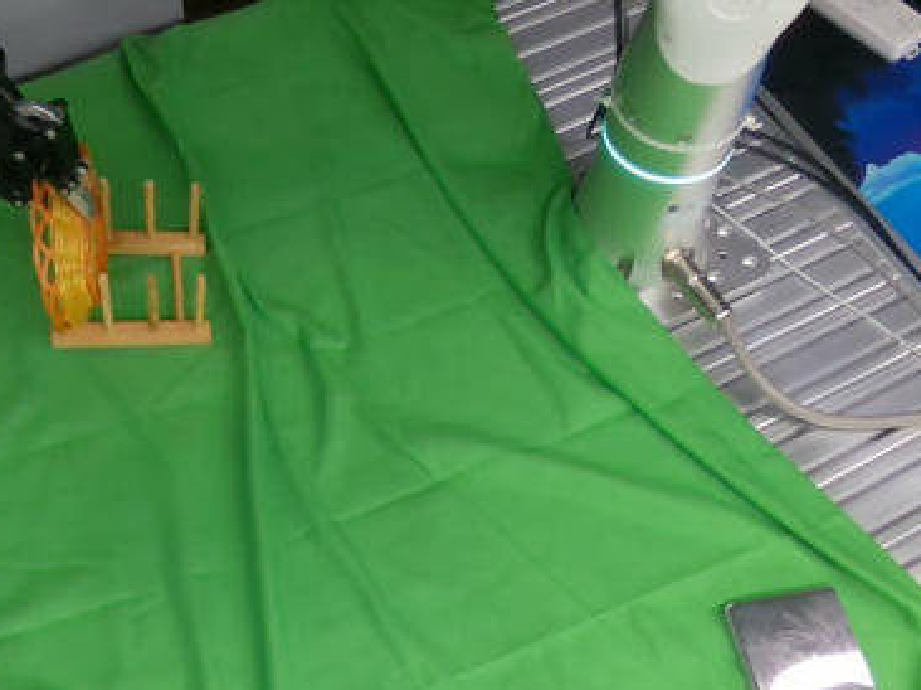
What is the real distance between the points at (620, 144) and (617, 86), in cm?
5.3
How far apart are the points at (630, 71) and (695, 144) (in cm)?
8.8
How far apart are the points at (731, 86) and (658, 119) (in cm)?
6.8
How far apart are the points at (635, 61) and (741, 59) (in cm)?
9.4
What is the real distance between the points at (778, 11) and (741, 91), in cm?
10.0
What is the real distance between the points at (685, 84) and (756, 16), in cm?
8.7
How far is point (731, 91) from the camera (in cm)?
98.4
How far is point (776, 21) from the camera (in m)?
0.907
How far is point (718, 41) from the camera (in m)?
0.928
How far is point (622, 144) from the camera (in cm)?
107.2
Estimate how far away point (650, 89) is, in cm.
100.1
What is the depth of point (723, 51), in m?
0.938
